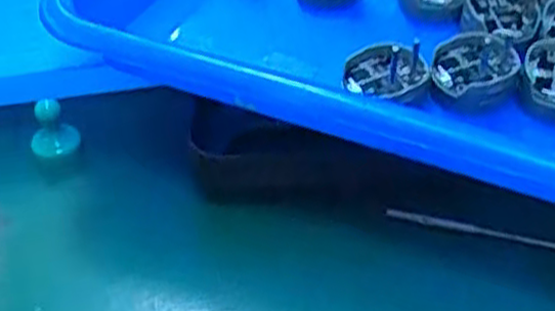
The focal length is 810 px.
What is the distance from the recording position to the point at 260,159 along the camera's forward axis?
0.912ft

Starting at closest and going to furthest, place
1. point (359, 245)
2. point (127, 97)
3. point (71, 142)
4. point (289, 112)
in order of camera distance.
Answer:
point (289, 112) → point (359, 245) → point (71, 142) → point (127, 97)

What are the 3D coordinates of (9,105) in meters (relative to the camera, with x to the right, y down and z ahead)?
(-0.110, -0.020, 0.330)

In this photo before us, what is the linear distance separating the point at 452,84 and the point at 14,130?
0.552 ft

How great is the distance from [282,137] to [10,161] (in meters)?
0.106

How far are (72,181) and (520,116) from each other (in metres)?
0.156

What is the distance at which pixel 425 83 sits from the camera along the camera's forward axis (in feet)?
0.866

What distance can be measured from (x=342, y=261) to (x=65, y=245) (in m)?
0.092

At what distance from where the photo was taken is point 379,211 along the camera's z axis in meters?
0.276

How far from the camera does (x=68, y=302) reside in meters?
0.249

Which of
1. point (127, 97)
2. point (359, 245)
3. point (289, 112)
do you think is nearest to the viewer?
point (289, 112)

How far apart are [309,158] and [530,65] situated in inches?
3.10

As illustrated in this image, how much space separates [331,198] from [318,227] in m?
0.011

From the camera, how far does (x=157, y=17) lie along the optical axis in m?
0.315

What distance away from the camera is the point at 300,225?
28.1cm

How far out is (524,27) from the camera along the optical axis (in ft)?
0.938

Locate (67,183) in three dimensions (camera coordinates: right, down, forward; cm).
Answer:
(-7.5, 1.0, 28.9)

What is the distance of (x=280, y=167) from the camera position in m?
0.278

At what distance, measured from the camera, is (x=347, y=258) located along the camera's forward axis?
10.73 inches

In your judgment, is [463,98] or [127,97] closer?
[463,98]

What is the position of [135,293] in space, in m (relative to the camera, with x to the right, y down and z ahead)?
(-0.044, 0.043, 0.252)

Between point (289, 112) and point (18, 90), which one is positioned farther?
point (18, 90)

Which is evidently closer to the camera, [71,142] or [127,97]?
[71,142]
